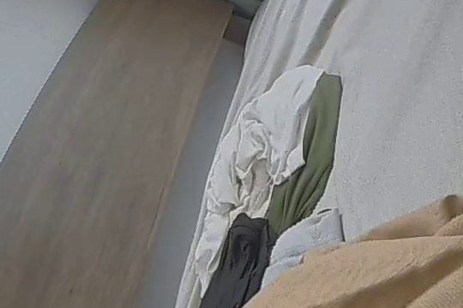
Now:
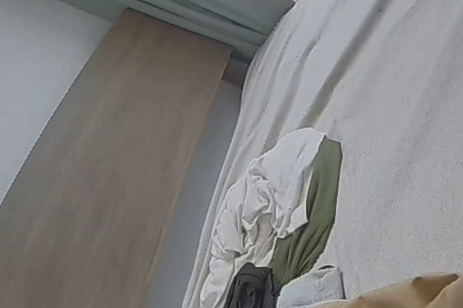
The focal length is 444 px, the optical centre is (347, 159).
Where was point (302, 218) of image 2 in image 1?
[299, 160]
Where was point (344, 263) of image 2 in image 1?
[343, 202]
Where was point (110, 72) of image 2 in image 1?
[106, 33]
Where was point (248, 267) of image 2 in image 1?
[242, 218]
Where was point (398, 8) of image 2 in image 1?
out of view
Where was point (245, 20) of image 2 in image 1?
out of view
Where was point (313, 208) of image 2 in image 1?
[311, 148]
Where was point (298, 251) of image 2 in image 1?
[296, 196]
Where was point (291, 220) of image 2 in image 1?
[288, 163]
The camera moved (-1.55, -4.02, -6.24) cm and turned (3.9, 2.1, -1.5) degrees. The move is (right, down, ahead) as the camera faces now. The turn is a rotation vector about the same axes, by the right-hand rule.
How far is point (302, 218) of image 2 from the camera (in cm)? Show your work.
Same point in image 1: (299, 160)
Lens distortion: small
Corrected for the turn = (299, 160) rotated by (-3.9, -2.1, 1.5) degrees = (282, 189)
Shift in y = 189 - 218 = -29 px
Pixels from centre = 189 - 159 = 30 px
Depth = (focal length * move down - pixels from centre * move ahead) / shift = (444 * (-4.02) - 30 * (-6.24)) / (-29) = (-1784.88 - (-187.2)) / (-29) = -1597.68 / (-29) = 55.1 cm
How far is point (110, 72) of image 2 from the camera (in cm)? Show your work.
Same point in image 1: (106, 33)
Lens distortion: too large to triangulate
Depth by eye ≈ 119.1 cm
